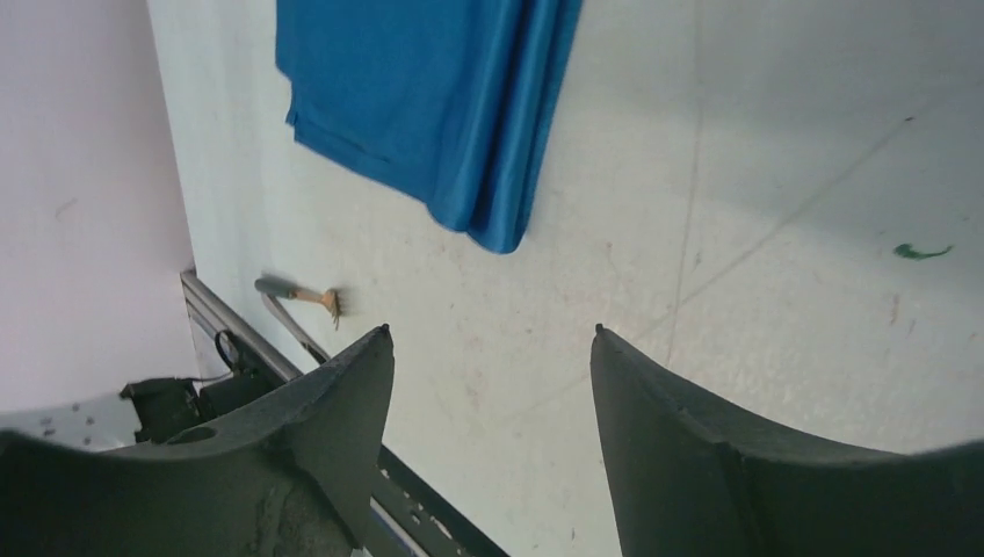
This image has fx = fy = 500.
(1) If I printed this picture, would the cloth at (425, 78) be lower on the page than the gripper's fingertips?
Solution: No.
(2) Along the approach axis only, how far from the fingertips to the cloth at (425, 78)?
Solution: That'd be 0.170 metres.
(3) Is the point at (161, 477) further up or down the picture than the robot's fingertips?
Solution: The point at (161, 477) is further down in the picture.
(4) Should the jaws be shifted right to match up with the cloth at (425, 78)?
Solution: no
